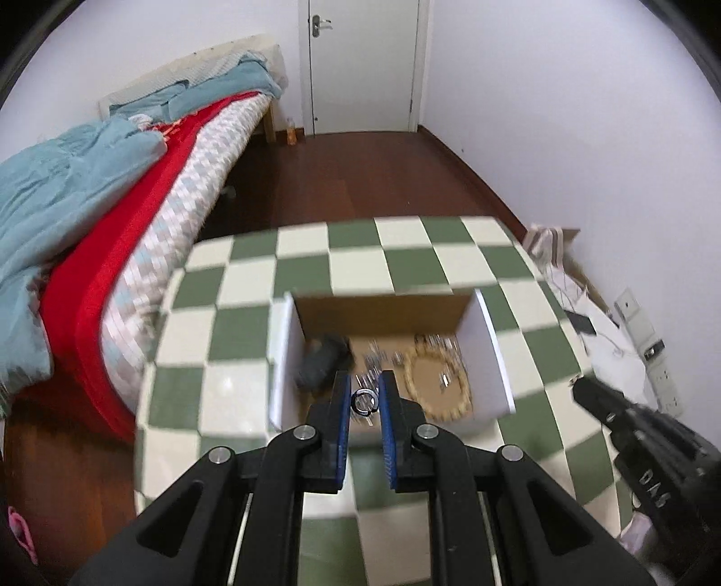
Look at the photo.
please estimate depth for the box at (x=491, y=347)
Tell me briefly.
Around 0.22 metres.
How much is the distance from the surface at (x=212, y=214) to the box at (x=491, y=347)? Tell me briefly.
I'd say 1.40 metres.
Please report the distance between the lens and the surface at (x=504, y=95). Tell me briefly.
It's about 0.90 metres away.
How much larger is the depth of the surface at (x=212, y=214) than that of the surface at (x=514, y=144)? Tell me briefly.
My estimate is 0.22 metres.
At what distance from the camera does the surface at (x=385, y=491) appear? Tell me briefly.
It's 0.20 metres away.
What distance is the surface at (x=495, y=214) from the camera at? Tell me briefly.
Around 1.24 metres.
Which of the surface at (x=417, y=117) or the surface at (x=366, y=295) is the shorter distance from the camera? Tell me briefly.
Going with the surface at (x=366, y=295).
What's the 3D distance the surface at (x=417, y=117) to the surface at (x=514, y=144)? Tell me briefly.
My estimate is 1.24 metres.
